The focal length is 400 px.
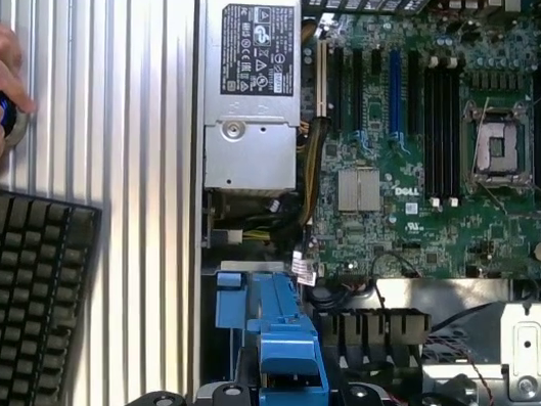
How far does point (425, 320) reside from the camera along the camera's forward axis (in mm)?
354

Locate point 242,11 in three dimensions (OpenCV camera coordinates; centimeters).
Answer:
(-1.9, -13.2, 27.7)

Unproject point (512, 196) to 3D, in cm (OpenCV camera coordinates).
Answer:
(26.2, -0.7, 44.2)

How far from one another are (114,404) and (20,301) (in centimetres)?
15.0

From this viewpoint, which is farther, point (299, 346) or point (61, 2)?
point (61, 2)

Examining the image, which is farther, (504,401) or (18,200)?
(18,200)

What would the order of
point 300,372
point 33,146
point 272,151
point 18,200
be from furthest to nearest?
point 33,146 > point 18,200 > point 272,151 > point 300,372

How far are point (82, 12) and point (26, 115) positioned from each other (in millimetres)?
129

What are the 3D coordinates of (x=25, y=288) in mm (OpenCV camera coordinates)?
(-240, 84, 381)

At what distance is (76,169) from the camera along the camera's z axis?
1.396ft

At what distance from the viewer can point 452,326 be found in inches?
16.33

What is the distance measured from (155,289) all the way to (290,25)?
0.983 feet

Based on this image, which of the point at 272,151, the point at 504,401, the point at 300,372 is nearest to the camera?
the point at 300,372

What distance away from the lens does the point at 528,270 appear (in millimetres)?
441

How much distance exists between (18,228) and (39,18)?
23.2 centimetres

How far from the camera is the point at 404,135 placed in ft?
1.423

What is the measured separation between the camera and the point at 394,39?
0.437 m

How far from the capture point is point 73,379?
0.418 m

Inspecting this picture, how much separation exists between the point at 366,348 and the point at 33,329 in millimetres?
315

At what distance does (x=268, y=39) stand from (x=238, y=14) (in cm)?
2.7

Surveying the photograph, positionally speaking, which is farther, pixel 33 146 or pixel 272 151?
pixel 33 146

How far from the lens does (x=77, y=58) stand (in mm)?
430

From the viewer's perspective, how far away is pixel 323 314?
35.0 centimetres
